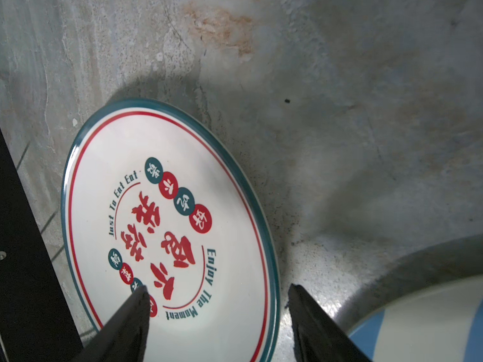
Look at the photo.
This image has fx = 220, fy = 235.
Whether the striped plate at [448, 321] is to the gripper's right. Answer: yes
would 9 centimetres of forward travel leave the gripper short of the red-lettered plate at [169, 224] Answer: no
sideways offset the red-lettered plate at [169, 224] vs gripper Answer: left 3.3 centimetres
